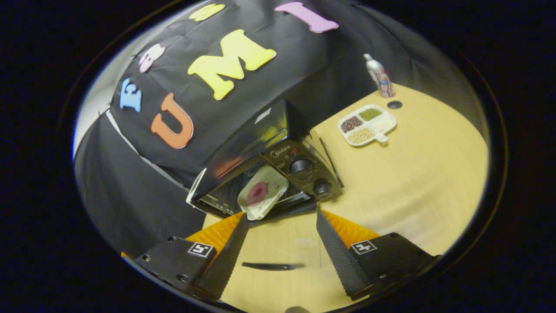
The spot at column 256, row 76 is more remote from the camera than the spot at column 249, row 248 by 14.6 cm.
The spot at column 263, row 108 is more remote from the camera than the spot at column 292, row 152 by 36.2 cm.
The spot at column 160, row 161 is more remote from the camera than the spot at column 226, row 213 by 39.5 cm.
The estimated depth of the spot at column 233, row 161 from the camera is 24.6 cm.
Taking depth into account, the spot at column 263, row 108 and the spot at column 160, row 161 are 84.2 cm apart.
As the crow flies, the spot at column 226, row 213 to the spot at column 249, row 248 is 13.7 cm.
